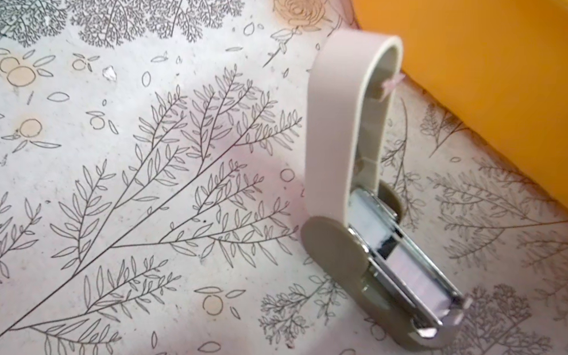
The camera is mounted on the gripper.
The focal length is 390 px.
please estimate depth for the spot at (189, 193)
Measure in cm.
15.1
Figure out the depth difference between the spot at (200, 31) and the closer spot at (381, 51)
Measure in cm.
7.9
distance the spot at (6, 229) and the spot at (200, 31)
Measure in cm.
12.3
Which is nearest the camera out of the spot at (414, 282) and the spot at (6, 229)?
spot at (6, 229)
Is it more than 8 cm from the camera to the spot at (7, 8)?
yes
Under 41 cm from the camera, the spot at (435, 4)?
yes
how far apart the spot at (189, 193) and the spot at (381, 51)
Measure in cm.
8.0
